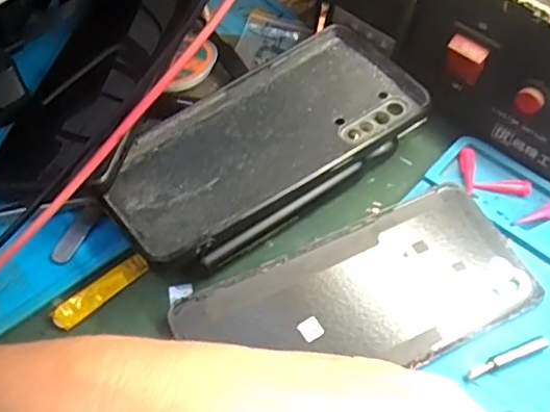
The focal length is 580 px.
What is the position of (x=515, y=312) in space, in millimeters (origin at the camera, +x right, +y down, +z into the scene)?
(105, 47, 257)

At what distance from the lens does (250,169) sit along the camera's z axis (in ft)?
0.908

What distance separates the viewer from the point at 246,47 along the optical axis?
13.62 inches

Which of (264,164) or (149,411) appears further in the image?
(264,164)

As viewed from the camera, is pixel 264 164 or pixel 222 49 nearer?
pixel 264 164

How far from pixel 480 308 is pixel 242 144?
13.4cm

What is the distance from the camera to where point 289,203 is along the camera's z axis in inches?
10.55

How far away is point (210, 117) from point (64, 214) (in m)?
0.087

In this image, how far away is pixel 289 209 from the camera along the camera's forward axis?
27.2 centimetres

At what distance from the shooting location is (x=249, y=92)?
0.998 ft

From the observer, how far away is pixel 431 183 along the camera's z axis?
29.6 centimetres

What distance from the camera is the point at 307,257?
0.267m

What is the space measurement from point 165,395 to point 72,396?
22mm

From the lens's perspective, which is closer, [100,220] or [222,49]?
[100,220]

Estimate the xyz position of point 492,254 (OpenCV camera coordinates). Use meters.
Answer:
(0.101, 0.023, 0.272)

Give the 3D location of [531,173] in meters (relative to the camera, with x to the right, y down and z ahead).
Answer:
(0.130, -0.017, 0.295)

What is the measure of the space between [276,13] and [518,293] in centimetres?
22.0

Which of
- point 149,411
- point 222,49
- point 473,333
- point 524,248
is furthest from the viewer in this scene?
point 222,49

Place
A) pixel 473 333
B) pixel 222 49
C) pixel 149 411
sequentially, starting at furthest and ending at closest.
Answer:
pixel 222 49
pixel 473 333
pixel 149 411

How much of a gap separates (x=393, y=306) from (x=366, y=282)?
0.052 ft

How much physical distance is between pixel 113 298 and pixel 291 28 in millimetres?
201

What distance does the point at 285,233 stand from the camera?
0.926ft

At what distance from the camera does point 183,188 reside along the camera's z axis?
0.272 metres
